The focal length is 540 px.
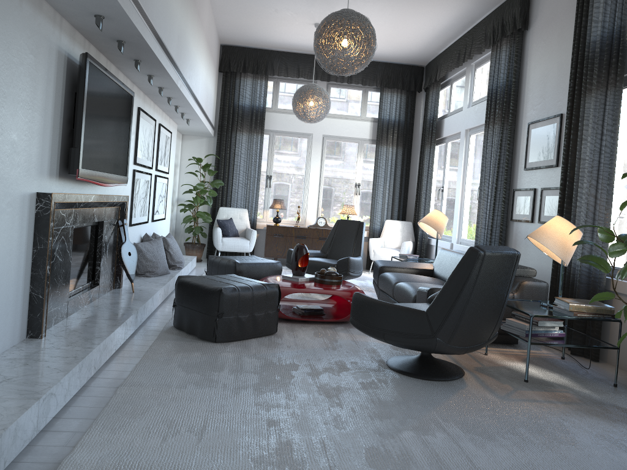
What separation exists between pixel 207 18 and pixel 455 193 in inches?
153

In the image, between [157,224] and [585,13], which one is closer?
[585,13]

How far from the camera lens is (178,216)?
842 cm

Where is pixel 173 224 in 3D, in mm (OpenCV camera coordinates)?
(-2134, 178, 8274)

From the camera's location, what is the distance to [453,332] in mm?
2961

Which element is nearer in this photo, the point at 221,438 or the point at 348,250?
the point at 221,438

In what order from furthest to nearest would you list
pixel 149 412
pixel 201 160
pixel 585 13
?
pixel 201 160, pixel 585 13, pixel 149 412

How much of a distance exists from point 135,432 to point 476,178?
17.8 ft

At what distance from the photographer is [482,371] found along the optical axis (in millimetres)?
3420

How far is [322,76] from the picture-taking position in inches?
332

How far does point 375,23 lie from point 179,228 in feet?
13.8

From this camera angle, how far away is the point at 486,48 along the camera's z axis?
6.18m

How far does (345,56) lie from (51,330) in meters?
2.77

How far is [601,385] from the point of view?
10.9 feet

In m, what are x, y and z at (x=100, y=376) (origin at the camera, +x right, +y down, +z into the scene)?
(-1.09, 0.84, 2.78)

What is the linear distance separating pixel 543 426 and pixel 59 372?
222cm

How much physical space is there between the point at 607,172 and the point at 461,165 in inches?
124

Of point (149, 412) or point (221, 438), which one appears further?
point (149, 412)

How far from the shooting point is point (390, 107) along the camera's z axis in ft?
28.1

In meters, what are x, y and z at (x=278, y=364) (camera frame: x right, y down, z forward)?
(-0.21, 0.90, 3.23)

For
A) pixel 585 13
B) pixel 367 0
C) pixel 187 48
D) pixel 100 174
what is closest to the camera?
pixel 100 174

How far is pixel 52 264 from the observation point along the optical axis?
9.93ft

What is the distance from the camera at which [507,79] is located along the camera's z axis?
223 inches
